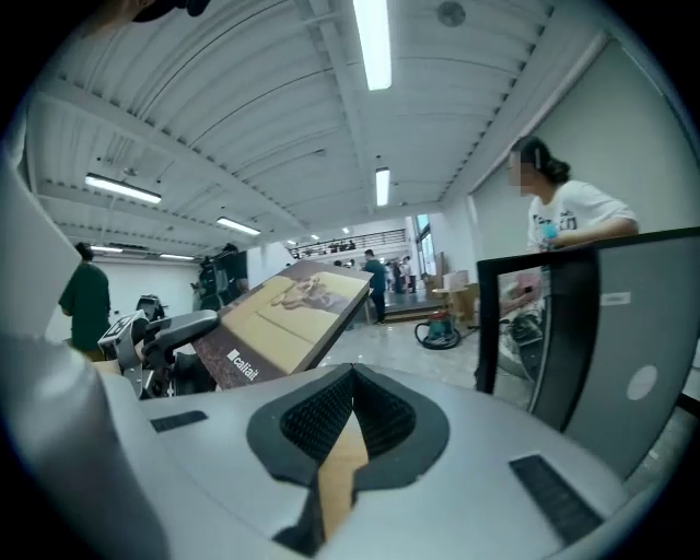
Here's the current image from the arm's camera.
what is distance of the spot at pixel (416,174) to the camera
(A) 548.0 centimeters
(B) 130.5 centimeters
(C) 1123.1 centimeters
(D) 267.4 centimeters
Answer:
D
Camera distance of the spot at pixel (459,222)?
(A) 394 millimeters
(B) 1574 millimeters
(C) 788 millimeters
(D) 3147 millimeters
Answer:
D
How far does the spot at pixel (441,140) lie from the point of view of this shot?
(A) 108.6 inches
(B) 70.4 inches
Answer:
B
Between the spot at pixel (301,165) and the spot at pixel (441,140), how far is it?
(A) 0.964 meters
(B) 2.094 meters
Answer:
B
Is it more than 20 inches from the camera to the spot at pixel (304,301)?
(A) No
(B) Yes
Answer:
A
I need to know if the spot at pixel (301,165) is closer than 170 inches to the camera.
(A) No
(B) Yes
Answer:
B
